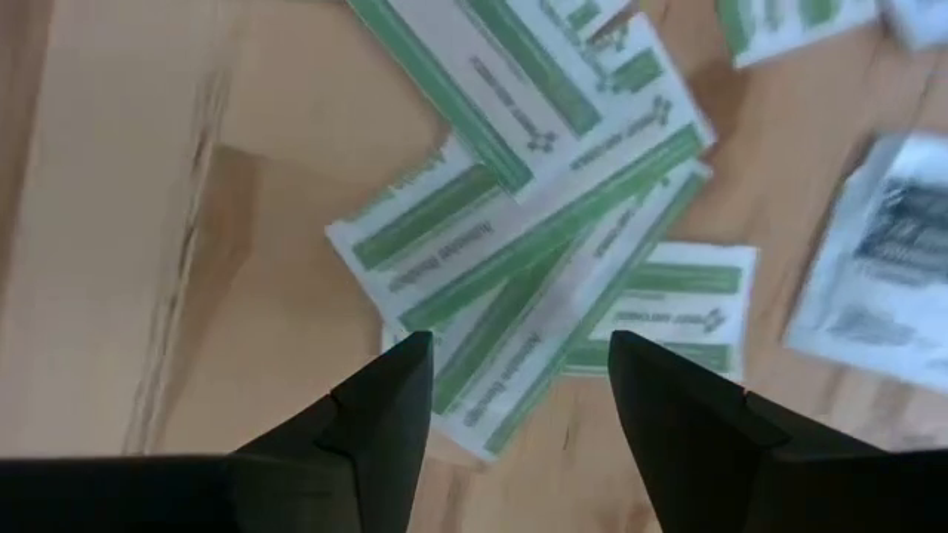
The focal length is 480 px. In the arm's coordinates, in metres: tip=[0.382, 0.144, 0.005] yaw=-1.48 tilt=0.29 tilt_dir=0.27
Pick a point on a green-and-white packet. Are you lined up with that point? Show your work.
Green-and-white packet: pixel (772, 27)
Where the gripper would land: (526, 333)
Gap right in the image ≈ 0.057 m
Gap up in the image ≈ 0.075 m
Image right, in the arm's axes = (cos(yaw), sin(yaw)) = (cos(-1.48), sin(-1.48)) = (0.091, -0.996)
Image up, in the arm's axes = (-sin(yaw), cos(yaw)) = (0.996, 0.091)
Move = gap right × image right + gap up × image up = 0.057 × (0.091, -0.996) + 0.075 × (0.996, 0.091) = (0.080, -0.050) m
Target = tip + move = (0.382, 0.144) + (0.080, -0.050) = (0.462, 0.094) m
Length of the move = √(0.080² + (-0.050)²) = 0.094 m
Lined up (within 0.02 m)? 0.094 ≥ 0.02, so no
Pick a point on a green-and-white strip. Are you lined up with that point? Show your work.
Green-and-white strip: pixel (679, 304)
Where the gripper would land: (526, 333)
Gap right in the image ≈ 0.038 m
Gap up in the image ≈ 0.008 m
Image right, in the arm's axes = (cos(yaw), sin(yaw)) = (cos(-1.48), sin(-1.48)) = (0.091, -0.996)
Image up, in the arm's axes = (-sin(yaw), cos(yaw)) = (0.996, 0.091)
Move = gap right × image right + gap up × image up = 0.038 × (0.091, -0.996) + 0.008 × (0.996, 0.091) = (0.011, -0.037) m
Target = tip + move = (0.382, 0.144) + (0.011, -0.037) = (0.393, 0.107) m
Length of the move = √(0.011² + (-0.037)²) = 0.039 m
Lined up (within 0.02 m)? 0.039 ≥ 0.02, so no
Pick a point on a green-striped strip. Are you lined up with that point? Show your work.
Green-striped strip: pixel (409, 46)
Where the gripper would land: (526, 333)
Gap right in the image ≈ -0.030 m
Gap up in the image ≈ 0.071 m
Image right, in the arm's axes = (cos(yaw), sin(yaw)) = (cos(-1.48), sin(-1.48)) = (0.091, -0.996)
Image up, in the arm's axes = (-sin(yaw), cos(yaw)) = (0.996, 0.091)
Move = gap right × image right + gap up × image up = -0.030 × (0.091, -0.996) + 0.071 × (0.996, 0.091) = (0.068, 0.036) m
Target = tip + move = (0.382, 0.144) + (0.068, 0.036) = (0.450, 0.180) m
Length of the move = √(0.068² + 0.036²) = 0.077 m
Lined up (within 0.02 m)? 0.077 ≥ 0.02, so no
